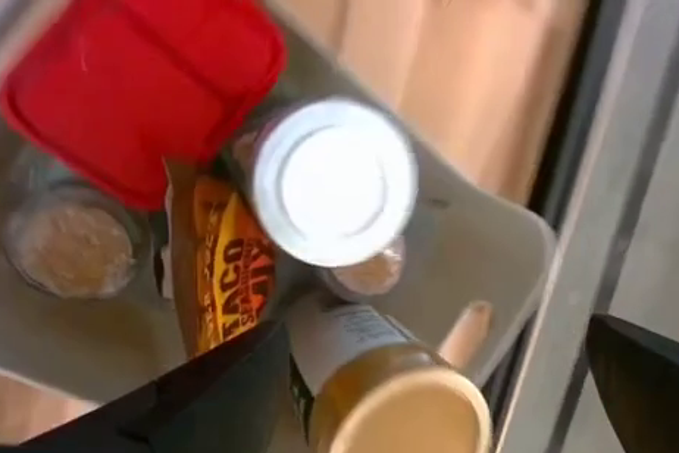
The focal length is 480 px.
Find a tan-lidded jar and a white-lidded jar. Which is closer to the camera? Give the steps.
Tan-lidded jar: at (396, 428), depth ~ 14.8 cm
White-lidded jar: at (335, 181), depth ~ 12.7 cm
Compare the depths: 12.7 < 14.8
Closer: white-lidded jar
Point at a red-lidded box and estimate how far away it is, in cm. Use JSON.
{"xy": [144, 88], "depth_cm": 12.4}
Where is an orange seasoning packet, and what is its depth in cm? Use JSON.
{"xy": [224, 280], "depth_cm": 14.2}
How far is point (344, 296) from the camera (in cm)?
20.2
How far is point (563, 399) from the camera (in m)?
0.342
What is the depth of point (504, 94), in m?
0.272
